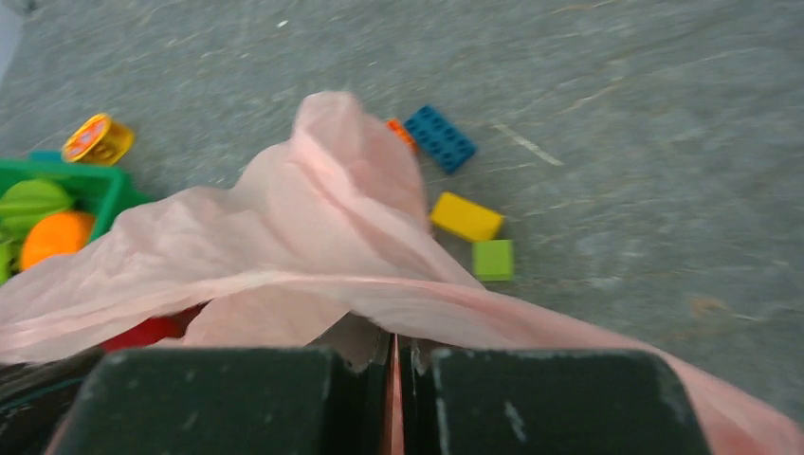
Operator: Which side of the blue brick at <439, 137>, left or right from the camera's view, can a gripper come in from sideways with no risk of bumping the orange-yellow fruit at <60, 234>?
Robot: Right
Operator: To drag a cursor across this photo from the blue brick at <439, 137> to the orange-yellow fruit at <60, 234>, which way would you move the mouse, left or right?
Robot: Left
